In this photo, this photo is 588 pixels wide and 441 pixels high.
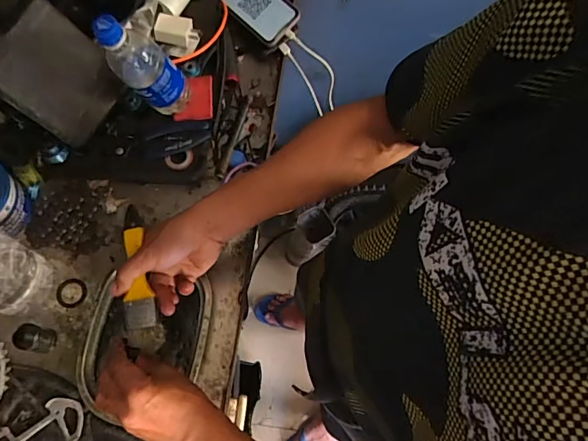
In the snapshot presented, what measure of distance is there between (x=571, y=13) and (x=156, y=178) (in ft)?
1.737

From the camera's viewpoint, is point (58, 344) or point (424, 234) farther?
point (58, 344)

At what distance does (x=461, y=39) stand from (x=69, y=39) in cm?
47.6

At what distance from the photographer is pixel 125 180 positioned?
25.44 inches

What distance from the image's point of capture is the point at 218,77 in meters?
0.688

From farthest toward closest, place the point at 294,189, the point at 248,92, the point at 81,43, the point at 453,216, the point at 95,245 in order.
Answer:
the point at 248,92
the point at 95,245
the point at 81,43
the point at 294,189
the point at 453,216

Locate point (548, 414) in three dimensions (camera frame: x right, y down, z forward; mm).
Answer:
(122, 94, 217)

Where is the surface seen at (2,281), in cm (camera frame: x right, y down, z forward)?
(-38.9, 8.2, 55.8)

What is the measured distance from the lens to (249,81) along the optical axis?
2.419 feet

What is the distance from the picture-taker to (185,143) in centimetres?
61.9

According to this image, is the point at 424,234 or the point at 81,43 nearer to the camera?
the point at 424,234

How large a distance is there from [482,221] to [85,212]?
0.553 meters

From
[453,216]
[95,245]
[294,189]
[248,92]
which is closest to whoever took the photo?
[453,216]

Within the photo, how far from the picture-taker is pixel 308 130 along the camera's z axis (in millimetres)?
480

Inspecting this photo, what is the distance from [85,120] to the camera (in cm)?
59.3

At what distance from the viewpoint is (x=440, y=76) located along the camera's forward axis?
0.366m

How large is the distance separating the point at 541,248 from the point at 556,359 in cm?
5.4

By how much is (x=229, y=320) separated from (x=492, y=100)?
1.438 feet

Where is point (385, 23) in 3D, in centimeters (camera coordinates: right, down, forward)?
(16.8, -36.4, 83.5)

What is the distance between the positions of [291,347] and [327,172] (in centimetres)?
99.3

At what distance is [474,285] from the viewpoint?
10.37 inches

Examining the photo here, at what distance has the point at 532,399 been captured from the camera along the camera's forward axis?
0.225 meters

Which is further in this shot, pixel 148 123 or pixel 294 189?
pixel 148 123
